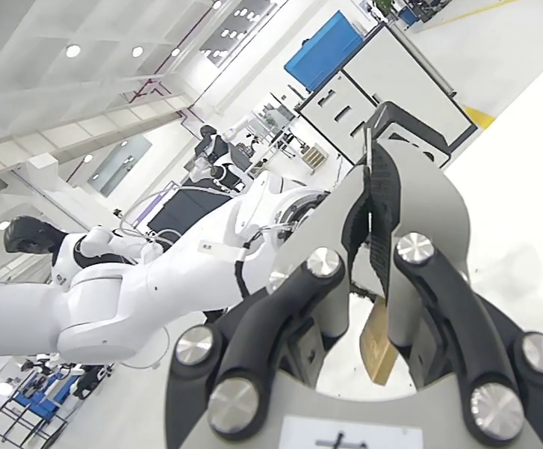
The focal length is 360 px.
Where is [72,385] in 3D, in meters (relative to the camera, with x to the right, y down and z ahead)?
(-2.540, 2.057, 5.455)

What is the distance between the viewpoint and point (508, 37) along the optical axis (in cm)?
258.6

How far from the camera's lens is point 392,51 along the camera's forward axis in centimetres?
182.5

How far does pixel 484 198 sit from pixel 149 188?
20.363 ft

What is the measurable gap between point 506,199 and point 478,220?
40 millimetres

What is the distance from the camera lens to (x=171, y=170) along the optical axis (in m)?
6.104

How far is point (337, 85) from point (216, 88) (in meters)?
4.471

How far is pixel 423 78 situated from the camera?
1876 mm

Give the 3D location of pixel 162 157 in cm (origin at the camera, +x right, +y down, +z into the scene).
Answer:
(-170.8, -109.3, 608.3)

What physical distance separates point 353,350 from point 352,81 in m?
1.782

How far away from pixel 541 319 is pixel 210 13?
6.745 m

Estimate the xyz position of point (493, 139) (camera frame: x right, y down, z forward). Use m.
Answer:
(0.320, -0.119, 0.454)

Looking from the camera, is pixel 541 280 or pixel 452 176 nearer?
pixel 541 280

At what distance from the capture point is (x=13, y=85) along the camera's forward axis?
4920 millimetres

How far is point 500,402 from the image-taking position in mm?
58

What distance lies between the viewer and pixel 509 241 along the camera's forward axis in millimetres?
322

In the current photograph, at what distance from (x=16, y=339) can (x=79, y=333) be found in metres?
0.078

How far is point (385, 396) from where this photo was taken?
0.359 m

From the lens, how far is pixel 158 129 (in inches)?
242.37
